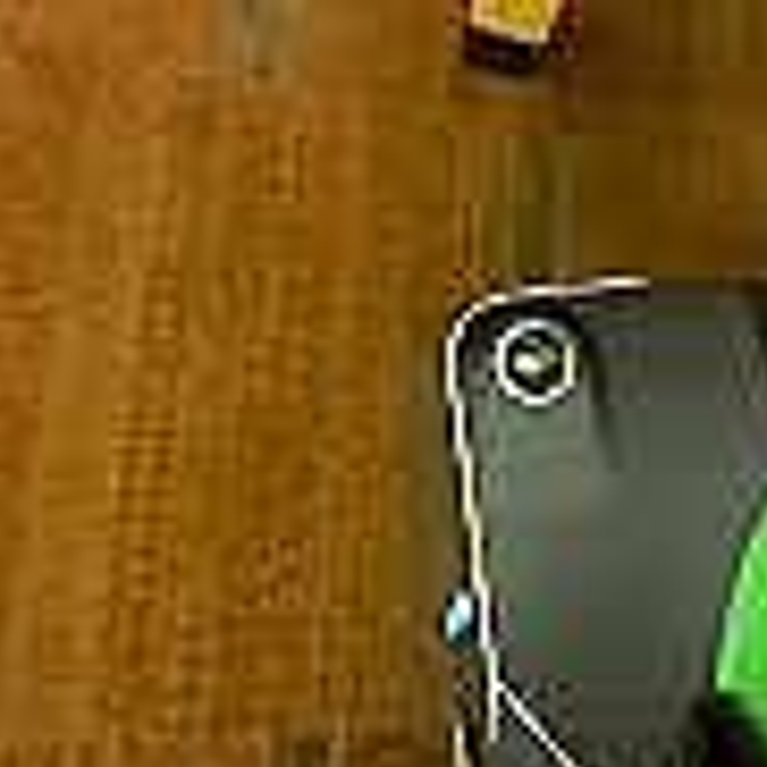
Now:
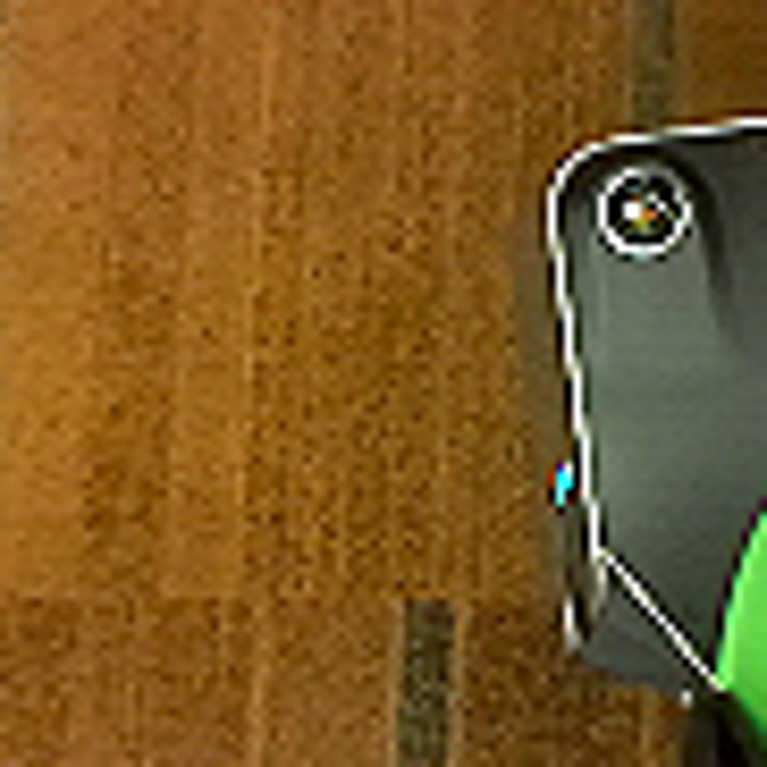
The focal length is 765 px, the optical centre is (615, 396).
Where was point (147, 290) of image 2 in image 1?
[1, 414]
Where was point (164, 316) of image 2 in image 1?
[19, 441]
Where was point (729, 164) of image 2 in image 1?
[609, 317]
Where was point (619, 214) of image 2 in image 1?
[514, 365]
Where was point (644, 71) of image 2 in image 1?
[524, 211]
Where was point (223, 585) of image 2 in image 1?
[70, 732]
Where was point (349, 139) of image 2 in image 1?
[233, 264]
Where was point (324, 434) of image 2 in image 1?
[192, 561]
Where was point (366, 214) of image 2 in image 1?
[248, 339]
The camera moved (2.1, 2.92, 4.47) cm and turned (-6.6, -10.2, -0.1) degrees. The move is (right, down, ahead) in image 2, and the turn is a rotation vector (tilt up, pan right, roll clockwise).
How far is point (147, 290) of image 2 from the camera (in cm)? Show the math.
In image 1: (1, 414)
Lens distortion: small
With the camera's turn undone = (1, 414) rotated by (6.6, 10.2, 0.1) degrees = (197, 328)
Disparity in x = 197 - 147 = 50 px
Pixels from centre = 197 - 615 = -418 px
Depth = (focal length * move right - pixels from centre * move ahead) / disparity = (765 * 2.1 - (-418) * 4.47) / 50 = (1606.5 - (-1868.46)) / 50 = 3474.96 / 50 = 69.5 cm
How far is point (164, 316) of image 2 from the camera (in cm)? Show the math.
In image 1: (19, 441)
Lens distortion: small
With the camera's turn undone = (19, 441) rotated by (6.6, 10.2, 0.1) degrees = (213, 352)
Disparity in x = 213 - 164 = 49 px
Pixels from centre = 213 - 615 = -402 px
Depth = (focal length * move right - pixels from centre * move ahead) / disparity = (765 * 2.1 - (-402) * 4.47) / 49 = (1606.5 - (-1796.94)) / 49 = 3403.44 / 49 = 69.5 cm
